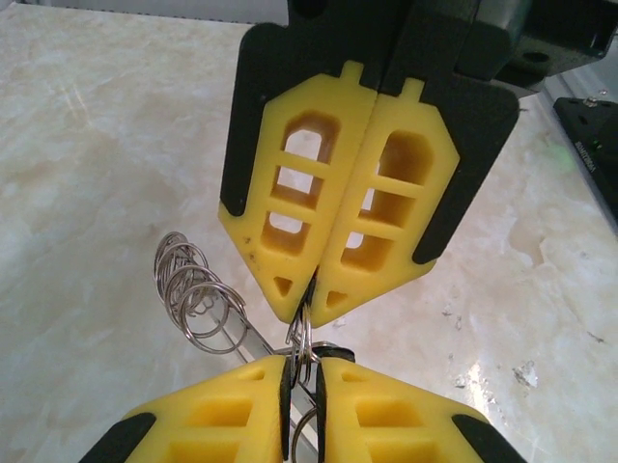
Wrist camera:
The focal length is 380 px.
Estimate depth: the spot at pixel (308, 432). Approximately 0.200 meters.
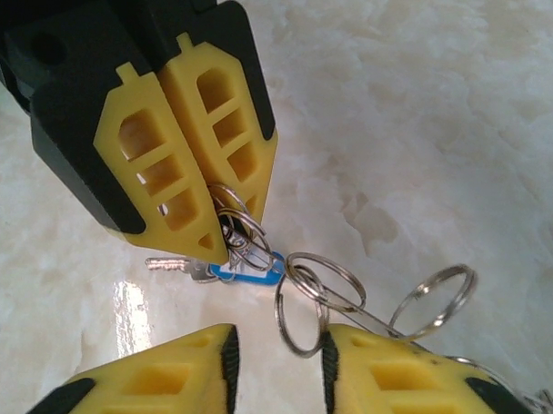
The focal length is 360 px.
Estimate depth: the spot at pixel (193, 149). Approximately 0.100 meters.
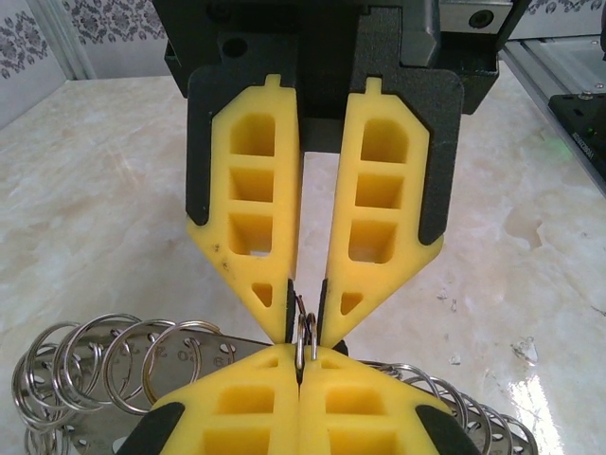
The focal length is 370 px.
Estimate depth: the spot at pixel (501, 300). Approximately 0.245 meters.
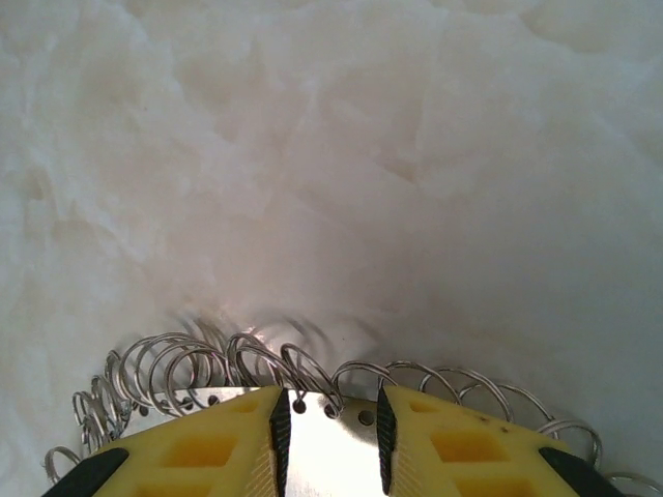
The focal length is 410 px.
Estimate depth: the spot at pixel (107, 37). Approximately 0.143 meters.
